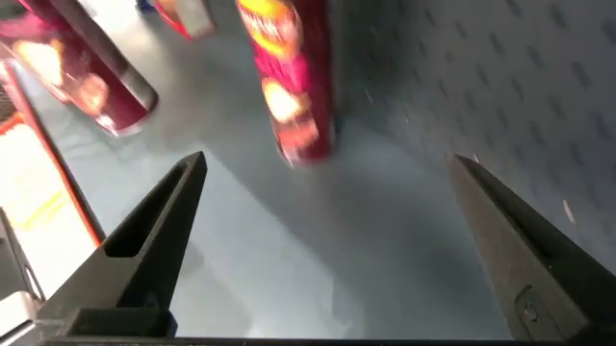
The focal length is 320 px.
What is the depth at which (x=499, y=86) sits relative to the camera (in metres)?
0.235

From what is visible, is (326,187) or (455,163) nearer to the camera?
(455,163)

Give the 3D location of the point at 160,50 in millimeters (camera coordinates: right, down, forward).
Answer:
(-240, -199, 511)

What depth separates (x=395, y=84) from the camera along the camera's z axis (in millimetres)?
307

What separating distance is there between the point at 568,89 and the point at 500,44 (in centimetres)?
5.1

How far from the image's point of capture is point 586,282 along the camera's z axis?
0.069 m

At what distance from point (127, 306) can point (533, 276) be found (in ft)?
0.310

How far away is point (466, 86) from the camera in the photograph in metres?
0.255

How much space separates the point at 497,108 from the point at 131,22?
62.2 cm

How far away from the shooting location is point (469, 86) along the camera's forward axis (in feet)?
0.828

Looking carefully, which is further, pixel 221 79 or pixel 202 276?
pixel 221 79

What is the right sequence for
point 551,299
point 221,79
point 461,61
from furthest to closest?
1. point 221,79
2. point 461,61
3. point 551,299

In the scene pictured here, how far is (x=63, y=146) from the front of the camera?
414 mm

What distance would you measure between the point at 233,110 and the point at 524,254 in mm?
381

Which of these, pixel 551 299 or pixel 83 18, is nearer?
pixel 551 299

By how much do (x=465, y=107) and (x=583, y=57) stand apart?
9.2cm

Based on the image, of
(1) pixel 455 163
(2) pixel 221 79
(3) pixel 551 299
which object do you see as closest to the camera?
(3) pixel 551 299

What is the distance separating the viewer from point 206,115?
41.2 cm

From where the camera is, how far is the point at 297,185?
339 mm

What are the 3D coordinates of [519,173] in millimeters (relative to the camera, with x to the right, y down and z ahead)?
(186, 1, 273)

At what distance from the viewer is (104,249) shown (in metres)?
0.077

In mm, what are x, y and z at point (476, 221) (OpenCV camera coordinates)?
(56, 16, 102)

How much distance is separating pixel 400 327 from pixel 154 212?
0.231 metres
